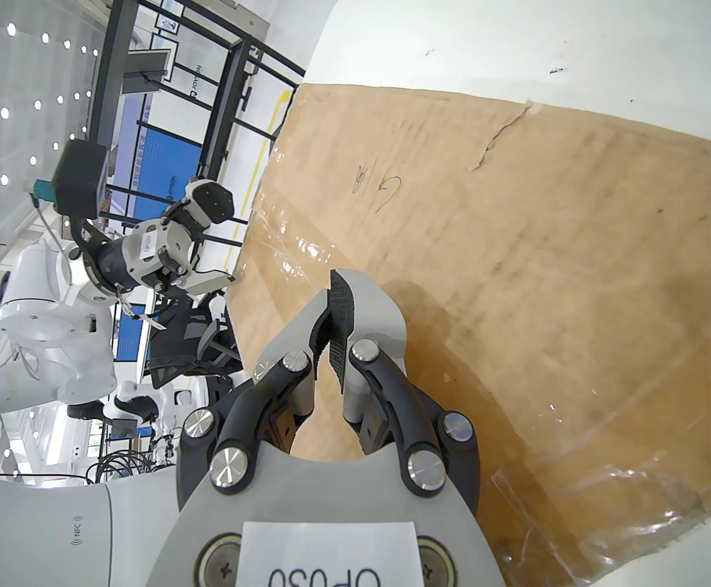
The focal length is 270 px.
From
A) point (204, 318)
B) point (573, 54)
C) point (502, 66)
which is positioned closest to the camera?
point (573, 54)

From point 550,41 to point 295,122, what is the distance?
0.781 ft

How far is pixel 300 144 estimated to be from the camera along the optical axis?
202 millimetres

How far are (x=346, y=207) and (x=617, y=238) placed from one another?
0.12 meters

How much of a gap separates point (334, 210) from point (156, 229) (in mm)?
236

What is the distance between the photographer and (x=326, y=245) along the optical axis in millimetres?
163

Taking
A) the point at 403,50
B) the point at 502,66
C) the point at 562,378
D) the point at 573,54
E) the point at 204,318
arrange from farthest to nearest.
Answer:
the point at 204,318 → the point at 403,50 → the point at 502,66 → the point at 573,54 → the point at 562,378

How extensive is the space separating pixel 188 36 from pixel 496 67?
11.555 ft

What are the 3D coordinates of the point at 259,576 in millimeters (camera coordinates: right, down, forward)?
(-14, 50, 43)

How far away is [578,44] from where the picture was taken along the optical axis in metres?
0.19

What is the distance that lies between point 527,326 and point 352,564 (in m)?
0.07

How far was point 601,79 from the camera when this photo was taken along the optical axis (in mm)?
177

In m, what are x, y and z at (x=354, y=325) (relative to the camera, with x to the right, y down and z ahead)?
(0.004, 0.014, 0.095)

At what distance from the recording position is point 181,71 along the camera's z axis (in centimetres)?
246.9

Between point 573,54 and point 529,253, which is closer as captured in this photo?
point 529,253

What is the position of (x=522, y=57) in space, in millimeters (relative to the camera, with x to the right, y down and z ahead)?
(170, -215, 226)

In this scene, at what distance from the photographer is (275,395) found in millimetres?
76

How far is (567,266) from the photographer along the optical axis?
0.07 m

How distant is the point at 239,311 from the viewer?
0.896 feet

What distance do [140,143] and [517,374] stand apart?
3.45 meters

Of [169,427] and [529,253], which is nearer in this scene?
[529,253]

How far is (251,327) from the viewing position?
245 mm

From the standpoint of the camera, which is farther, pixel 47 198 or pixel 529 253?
pixel 47 198
